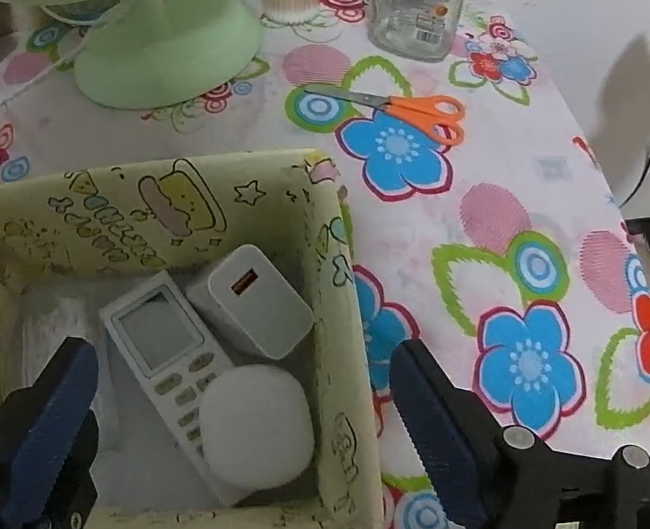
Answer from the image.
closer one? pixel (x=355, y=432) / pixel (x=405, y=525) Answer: pixel (x=355, y=432)
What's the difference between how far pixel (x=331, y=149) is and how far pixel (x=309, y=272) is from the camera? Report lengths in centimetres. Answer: approx. 11.7 cm
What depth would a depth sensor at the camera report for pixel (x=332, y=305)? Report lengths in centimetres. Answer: approx. 15.6 cm
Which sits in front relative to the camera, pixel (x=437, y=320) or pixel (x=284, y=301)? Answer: pixel (x=284, y=301)
